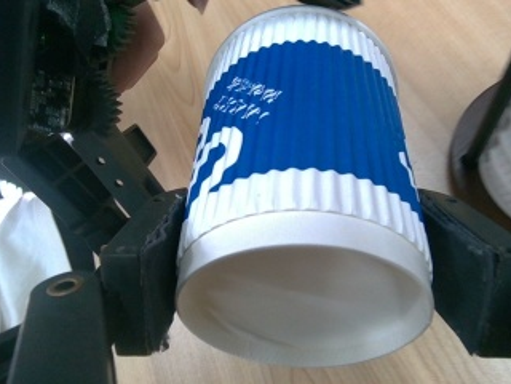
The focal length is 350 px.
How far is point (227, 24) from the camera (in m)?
0.271
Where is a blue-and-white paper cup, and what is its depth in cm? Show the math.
Pixel: (305, 282)
Edge pixels: (190, 186), (414, 186)
Apparent size = 414 − 190 = 224 px
True size ≈ 5.1 cm
Depth = focal length × true size / apparent size = 350 × 5.1 / 224 = 8.0 cm
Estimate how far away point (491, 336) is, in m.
0.071
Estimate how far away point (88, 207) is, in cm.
12.8
